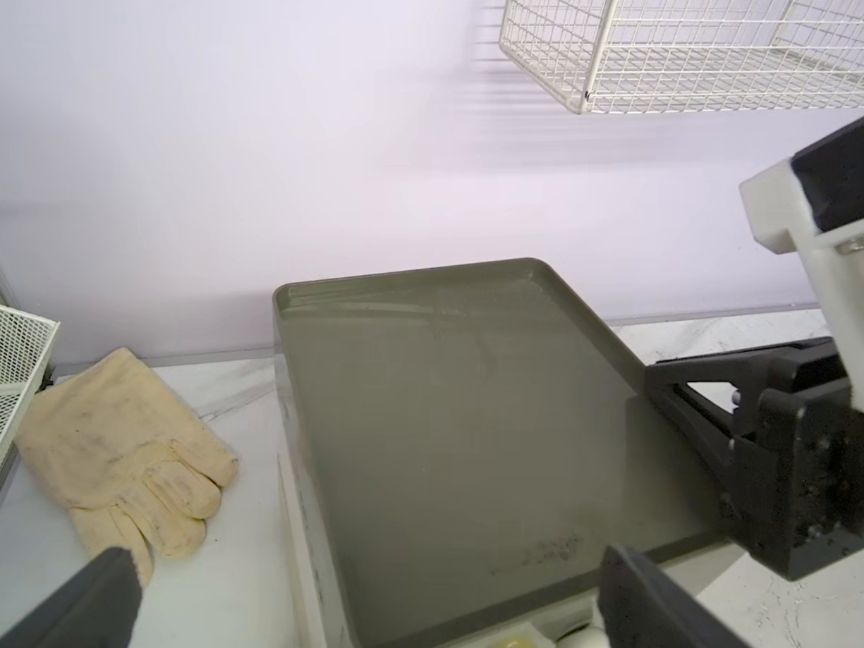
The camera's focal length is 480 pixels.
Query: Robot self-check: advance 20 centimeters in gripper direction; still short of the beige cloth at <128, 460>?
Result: yes
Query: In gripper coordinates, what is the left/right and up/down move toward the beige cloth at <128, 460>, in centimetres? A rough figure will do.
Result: left by 23 centimeters / down by 24 centimeters
